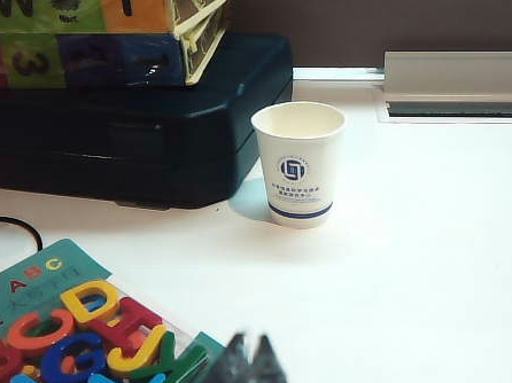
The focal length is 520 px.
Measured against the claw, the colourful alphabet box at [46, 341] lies left.
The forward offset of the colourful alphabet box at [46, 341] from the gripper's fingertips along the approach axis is 12 cm.
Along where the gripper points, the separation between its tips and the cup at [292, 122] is 33 cm.
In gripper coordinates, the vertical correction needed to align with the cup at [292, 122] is 11 cm down.
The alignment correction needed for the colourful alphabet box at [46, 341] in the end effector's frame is 12 cm left and 13 cm down.
